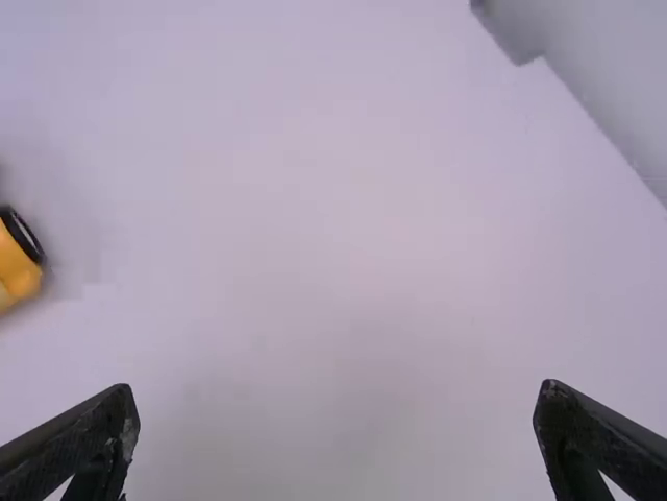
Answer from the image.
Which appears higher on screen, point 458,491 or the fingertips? the fingertips
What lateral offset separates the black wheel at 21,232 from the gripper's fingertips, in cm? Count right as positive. -12.3
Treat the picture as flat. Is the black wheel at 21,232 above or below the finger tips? above
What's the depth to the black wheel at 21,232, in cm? 15.7
